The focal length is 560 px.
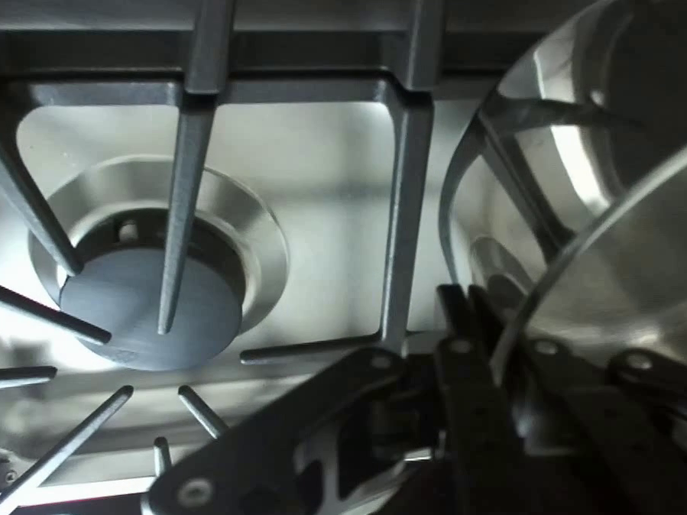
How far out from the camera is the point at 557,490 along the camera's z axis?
0.275ft

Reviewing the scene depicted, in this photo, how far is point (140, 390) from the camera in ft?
1.194

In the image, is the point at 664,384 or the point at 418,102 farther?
the point at 418,102

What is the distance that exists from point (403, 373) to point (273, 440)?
1.36 inches

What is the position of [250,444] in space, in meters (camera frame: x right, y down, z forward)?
(-0.016, 0.032, 0.095)

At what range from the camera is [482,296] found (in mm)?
156

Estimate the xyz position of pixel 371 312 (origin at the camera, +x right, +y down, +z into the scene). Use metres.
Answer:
(0.019, 0.037, 0.373)

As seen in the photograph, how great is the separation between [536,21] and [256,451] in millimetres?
198

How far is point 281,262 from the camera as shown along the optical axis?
334 millimetres

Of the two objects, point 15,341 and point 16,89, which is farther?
point 15,341

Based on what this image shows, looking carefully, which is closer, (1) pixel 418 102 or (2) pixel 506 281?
(2) pixel 506 281

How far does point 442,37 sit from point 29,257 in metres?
0.246

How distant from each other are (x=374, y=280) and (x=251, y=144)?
0.120 metres

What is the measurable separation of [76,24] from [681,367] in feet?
0.696

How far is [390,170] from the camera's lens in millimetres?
306

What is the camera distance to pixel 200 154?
0.201m

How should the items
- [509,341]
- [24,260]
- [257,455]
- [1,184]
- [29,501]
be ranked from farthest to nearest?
[29,501]
[24,260]
[1,184]
[509,341]
[257,455]

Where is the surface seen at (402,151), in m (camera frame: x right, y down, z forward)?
(0.022, -0.040, 0.210)

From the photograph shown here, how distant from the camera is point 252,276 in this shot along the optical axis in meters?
0.326

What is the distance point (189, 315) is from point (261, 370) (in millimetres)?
92

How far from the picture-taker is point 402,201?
224 millimetres

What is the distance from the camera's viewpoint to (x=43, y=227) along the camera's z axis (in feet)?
0.696

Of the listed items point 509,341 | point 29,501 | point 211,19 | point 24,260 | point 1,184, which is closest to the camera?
point 509,341
